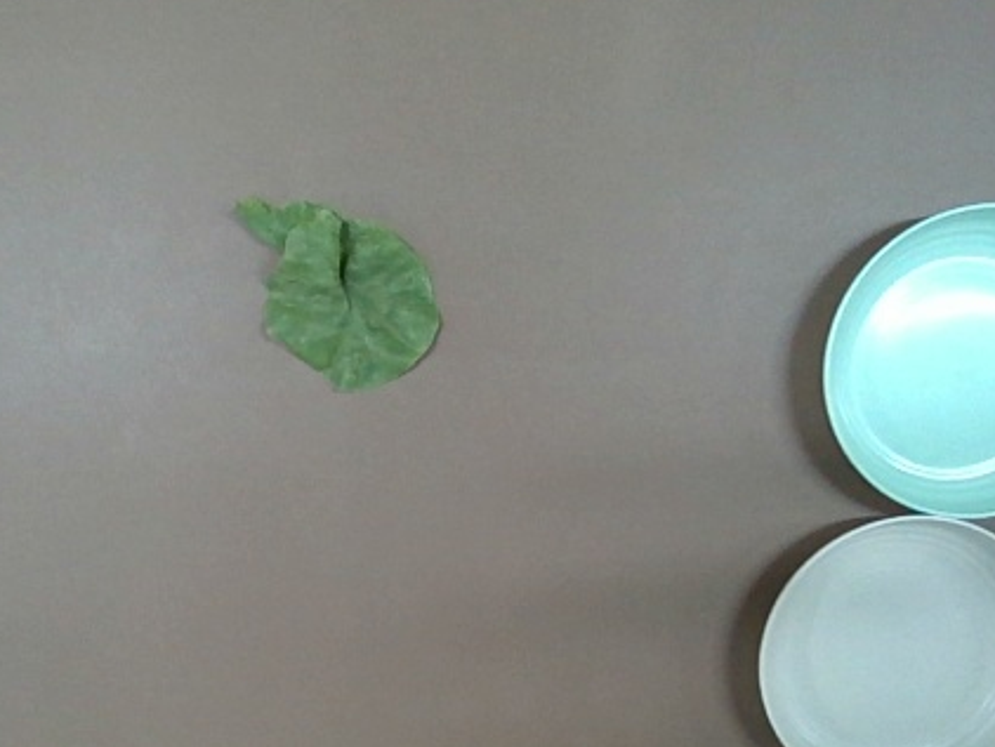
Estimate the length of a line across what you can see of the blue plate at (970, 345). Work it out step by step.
True size ≈ 19.7 cm
Edges: (969, 206), (969, 517)
Apparent size = 517 - 206 = 311 px
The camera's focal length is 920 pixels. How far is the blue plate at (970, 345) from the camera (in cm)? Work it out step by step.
Depth = focal length × true size / apparent size = 920 × 19.7 / 311 = 58.3 cm
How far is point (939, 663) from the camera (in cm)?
62.1
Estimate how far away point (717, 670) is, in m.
0.630
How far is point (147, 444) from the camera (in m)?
0.615
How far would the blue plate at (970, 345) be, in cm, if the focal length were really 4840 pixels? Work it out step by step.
Depth = focal length × true size / apparent size = 4840 × 19.7 / 311 = 306.6 cm
